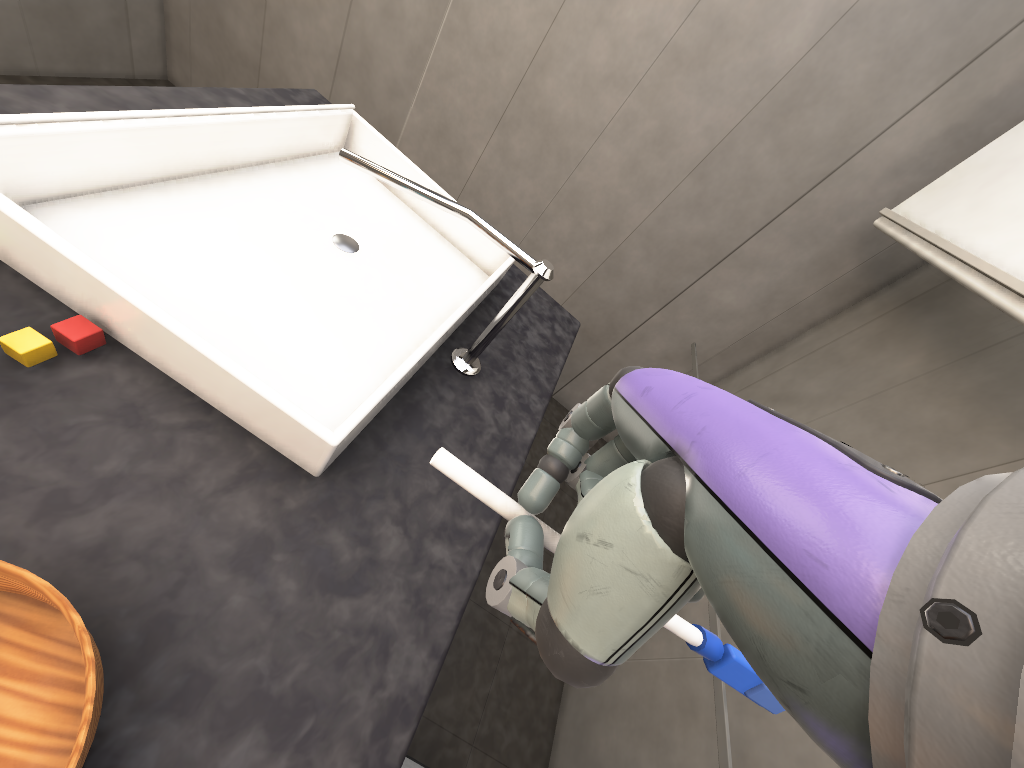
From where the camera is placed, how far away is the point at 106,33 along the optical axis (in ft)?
5.25

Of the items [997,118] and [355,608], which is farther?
[997,118]

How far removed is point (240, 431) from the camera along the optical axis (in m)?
0.50

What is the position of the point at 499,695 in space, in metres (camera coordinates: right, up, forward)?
(-0.043, -1.077, 1.272)

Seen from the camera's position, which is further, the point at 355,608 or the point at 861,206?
the point at 861,206

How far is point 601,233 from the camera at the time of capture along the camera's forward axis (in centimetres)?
165.3

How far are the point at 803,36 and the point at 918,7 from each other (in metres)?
0.26

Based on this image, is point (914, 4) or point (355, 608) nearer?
point (355, 608)

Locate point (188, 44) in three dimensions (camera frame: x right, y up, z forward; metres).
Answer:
(-1.551, 1.628, 1.764)

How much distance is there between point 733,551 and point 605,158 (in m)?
1.74

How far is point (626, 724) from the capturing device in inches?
44.34

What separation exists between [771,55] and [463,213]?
1318mm

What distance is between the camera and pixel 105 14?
1.56 meters

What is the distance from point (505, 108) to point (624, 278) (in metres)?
0.87

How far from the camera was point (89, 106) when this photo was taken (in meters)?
0.63

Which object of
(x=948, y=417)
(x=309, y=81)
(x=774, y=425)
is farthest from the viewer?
(x=309, y=81)

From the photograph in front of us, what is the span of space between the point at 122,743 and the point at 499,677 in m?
1.25

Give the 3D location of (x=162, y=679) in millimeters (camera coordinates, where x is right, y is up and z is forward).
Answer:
(-335, -283, 353)

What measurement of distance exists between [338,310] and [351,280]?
9.0 cm

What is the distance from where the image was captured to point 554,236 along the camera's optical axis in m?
1.73

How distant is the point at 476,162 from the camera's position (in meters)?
1.65

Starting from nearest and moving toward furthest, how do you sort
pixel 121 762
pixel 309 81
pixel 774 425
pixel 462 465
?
pixel 774 425, pixel 462 465, pixel 121 762, pixel 309 81

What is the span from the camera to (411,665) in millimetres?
469
